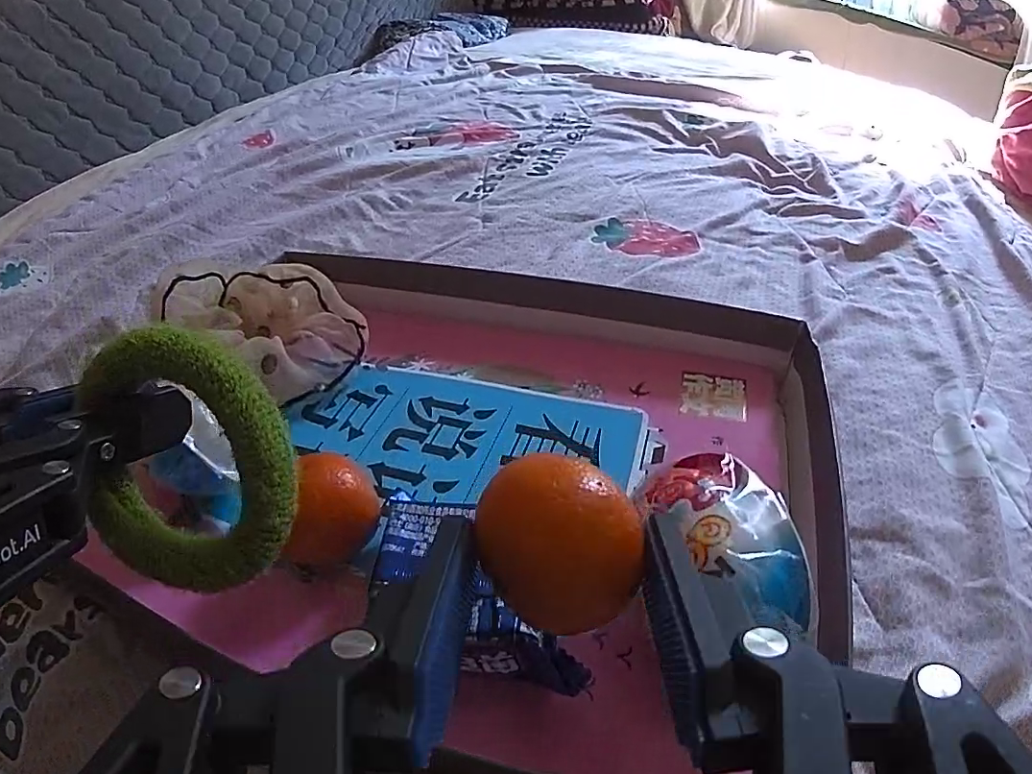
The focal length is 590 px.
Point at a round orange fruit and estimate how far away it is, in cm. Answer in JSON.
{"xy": [561, 544], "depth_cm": 10.6}
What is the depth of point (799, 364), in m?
0.264
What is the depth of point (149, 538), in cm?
13.2
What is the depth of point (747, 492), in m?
0.151
